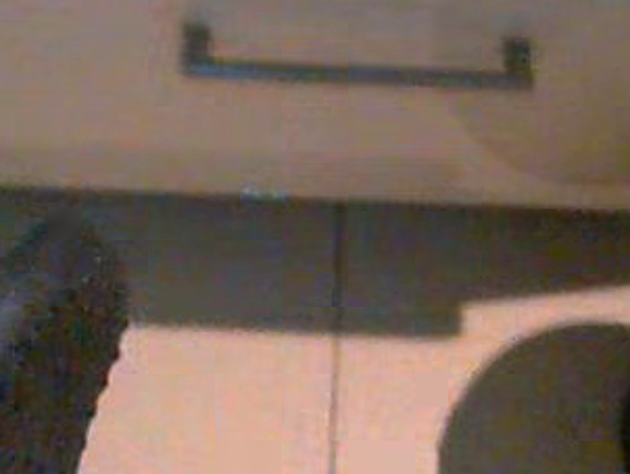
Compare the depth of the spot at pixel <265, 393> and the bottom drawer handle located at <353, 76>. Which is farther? The spot at pixel <265, 393> is deeper.
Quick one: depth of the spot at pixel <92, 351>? 9.0 centimetres.
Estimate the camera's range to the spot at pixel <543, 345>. About 71.8 centimetres.
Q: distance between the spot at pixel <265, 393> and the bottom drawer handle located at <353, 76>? Somewhere around 31.6 centimetres.
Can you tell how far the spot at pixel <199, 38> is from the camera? Roughly 48.3 centimetres from the viewpoint.
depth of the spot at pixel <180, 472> Its depth is about 69.0 centimetres.
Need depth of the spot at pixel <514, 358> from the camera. Somewhere near 71.7 centimetres.
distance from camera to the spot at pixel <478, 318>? Estimated at 73.0 centimetres.
